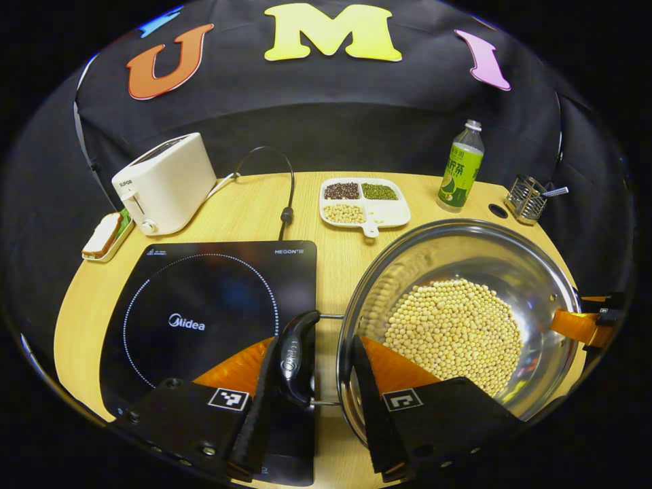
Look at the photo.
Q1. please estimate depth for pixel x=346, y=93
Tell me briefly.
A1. Its depth is about 400 mm.

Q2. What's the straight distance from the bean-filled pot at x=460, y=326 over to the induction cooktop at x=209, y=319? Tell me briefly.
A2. Around 244 mm, point to point.

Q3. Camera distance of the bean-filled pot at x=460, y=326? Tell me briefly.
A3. Close to 168 mm.

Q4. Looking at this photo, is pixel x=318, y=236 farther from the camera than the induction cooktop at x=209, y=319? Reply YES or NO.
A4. YES

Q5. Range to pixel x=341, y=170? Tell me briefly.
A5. 556 mm or so.

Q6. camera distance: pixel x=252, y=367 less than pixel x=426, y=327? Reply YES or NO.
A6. YES

